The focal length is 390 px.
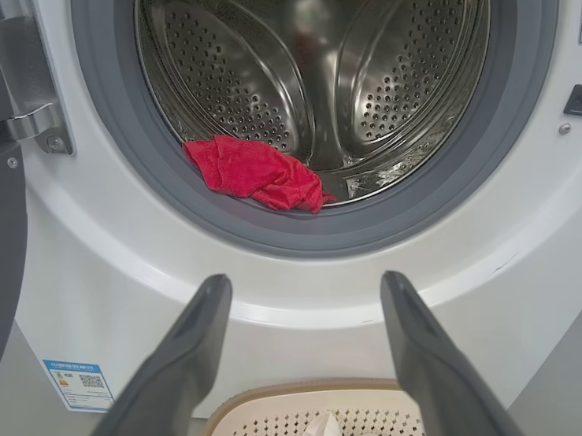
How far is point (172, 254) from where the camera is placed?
0.38m

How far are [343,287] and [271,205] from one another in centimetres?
11.4

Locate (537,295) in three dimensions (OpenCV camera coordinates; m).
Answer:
(0.238, 0.075, 0.354)

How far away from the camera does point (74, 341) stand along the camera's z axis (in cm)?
41.3

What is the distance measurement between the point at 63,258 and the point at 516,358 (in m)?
0.47

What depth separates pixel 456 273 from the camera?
37.0 centimetres

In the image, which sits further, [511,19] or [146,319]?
[146,319]

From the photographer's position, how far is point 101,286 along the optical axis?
37.4 centimetres

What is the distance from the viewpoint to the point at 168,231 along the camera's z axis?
373 millimetres

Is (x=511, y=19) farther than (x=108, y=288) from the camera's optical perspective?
No

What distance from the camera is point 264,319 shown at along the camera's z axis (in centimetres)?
41.9

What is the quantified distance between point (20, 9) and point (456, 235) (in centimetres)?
38.0

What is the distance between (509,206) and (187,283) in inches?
12.48

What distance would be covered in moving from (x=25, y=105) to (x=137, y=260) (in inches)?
6.27

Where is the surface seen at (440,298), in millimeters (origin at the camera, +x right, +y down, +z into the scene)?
(153, 83, 382)

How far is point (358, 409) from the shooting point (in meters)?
0.44

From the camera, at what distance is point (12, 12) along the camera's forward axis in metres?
0.26

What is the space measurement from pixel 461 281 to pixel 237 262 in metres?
0.23

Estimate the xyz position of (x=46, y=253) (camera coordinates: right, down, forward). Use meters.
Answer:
(-0.226, 0.033, 0.355)

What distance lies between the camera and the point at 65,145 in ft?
1.04
